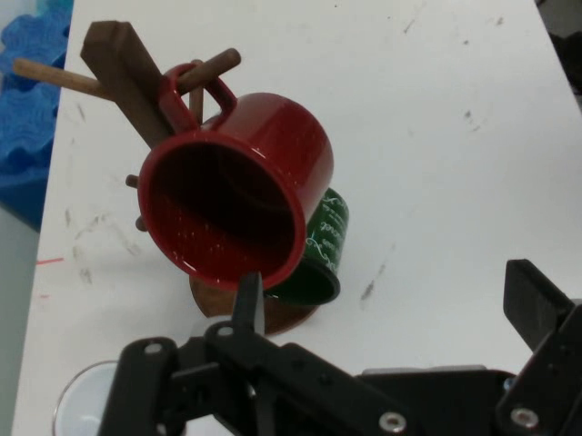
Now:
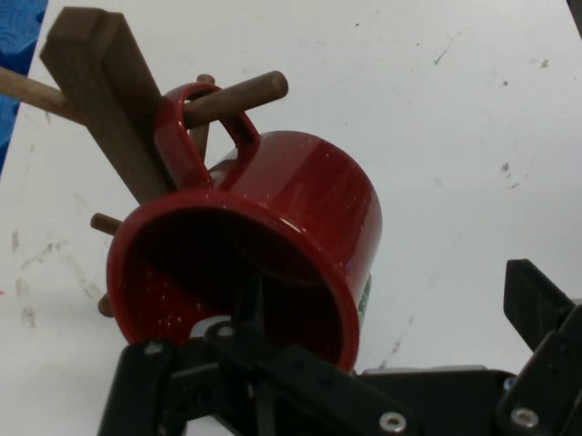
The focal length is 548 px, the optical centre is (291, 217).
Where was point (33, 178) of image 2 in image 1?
[76, 166]
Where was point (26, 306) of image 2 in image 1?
[83, 267]
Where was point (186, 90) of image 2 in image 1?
[178, 69]
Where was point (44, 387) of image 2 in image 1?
[104, 326]
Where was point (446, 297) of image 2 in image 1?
[421, 226]
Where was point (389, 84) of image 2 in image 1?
[366, 54]
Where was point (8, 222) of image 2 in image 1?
[61, 203]
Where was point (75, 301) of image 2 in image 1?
[121, 259]
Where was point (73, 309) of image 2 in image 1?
[120, 265]
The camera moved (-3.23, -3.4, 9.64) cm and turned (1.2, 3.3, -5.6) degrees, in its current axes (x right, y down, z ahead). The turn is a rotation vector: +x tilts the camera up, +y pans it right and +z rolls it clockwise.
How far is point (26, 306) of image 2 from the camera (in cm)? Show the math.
Match in image 1: (83, 267)
Lens distortion: small
With the camera's turn undone = (83, 267) rotated by (-1.2, -3.3, 5.6) degrees = (41, 257)
Disparity in y = 257 - 306 = -49 px
Pixels from centre = 257 - 217 = 40 px
Depth = (focal length * move down - pixels from centre * move ahead) / disparity = (548 * (-3.4) - 40 * 9.64) / (-49) = (-1863.2 - 385.6) / (-49) = -2248.8 / (-49) = 45.9 cm
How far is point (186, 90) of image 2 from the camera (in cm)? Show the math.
Match in image 1: (178, 69)
Lens distortion: small
With the camera's turn undone = (178, 69) rotated by (-1.2, -3.3, 5.6) degrees = (160, 67)
Disparity in x = 160 - 186 = -26 px
Pixels from centre = 160 - 291 = -131 px
Depth = (focal length * move right - pixels from centre * move ahead) / disparity = (548 * (-3.23) - (-131) * 9.64) / (-26) = (-1770.04 - (-1262.84)) / (-26) = -507.2 / (-26) = 19.5 cm
